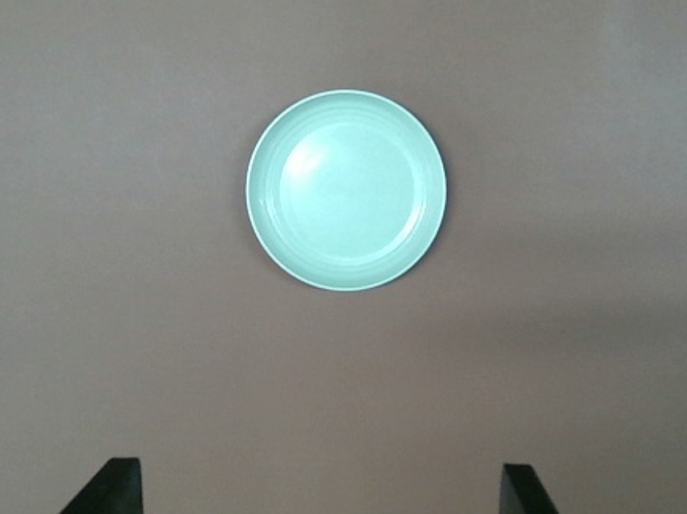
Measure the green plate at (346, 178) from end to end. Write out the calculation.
Physical span: about 19.9 cm
Opposite edges: (346, 90), (346, 290)
Apparent span = 290 - 90 = 200 px
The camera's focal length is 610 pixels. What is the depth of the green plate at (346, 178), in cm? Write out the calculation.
Depth = focal length * physical span / apparent span = 610 * 19.9 / 200 = 60.7 cm
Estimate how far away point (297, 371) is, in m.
0.661
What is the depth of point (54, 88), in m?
0.619
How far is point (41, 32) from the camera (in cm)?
61.1
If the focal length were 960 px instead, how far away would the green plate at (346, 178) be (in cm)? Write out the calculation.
Depth = focal length * physical span / apparent span = 960 * 19.9 / 200 = 95.5 cm
